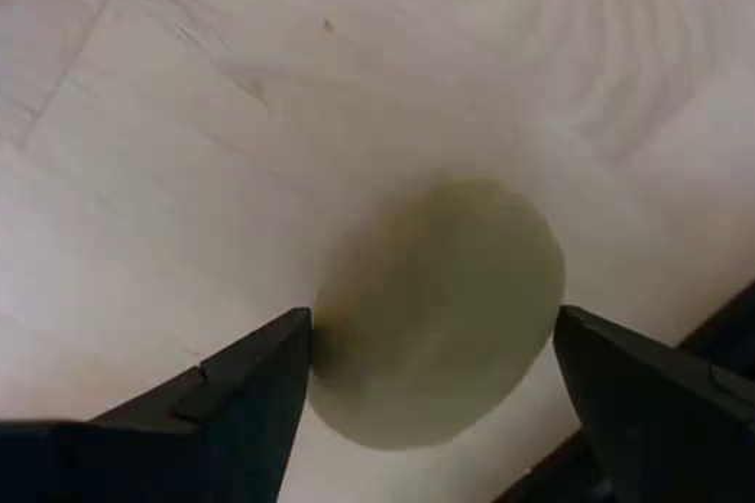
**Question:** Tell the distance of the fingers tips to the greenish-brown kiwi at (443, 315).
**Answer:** I'd put it at 0.4 centimeters.

